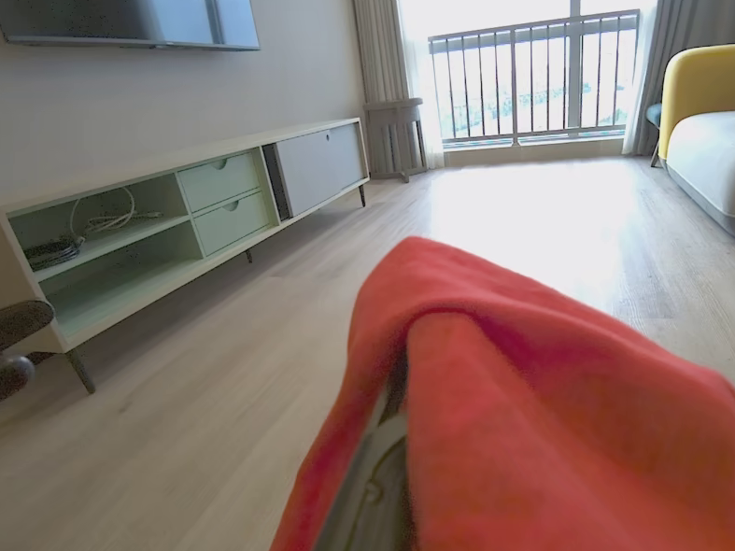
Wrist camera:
Looking through the camera, the low cabinet located at (141, 212) is about 1.65 metres away.
The spot at pixel (285, 452) lies at a distance from the low cabinet located at (141, 212) of about 1.07 metres.
From the camera's viewpoint, the farther of the spot at pixel (289, 217) and the spot at pixel (195, 218) is the spot at pixel (289, 217).
Relative to the camera, the spot at pixel (733, 188) sits at a depth of 1.39 metres.
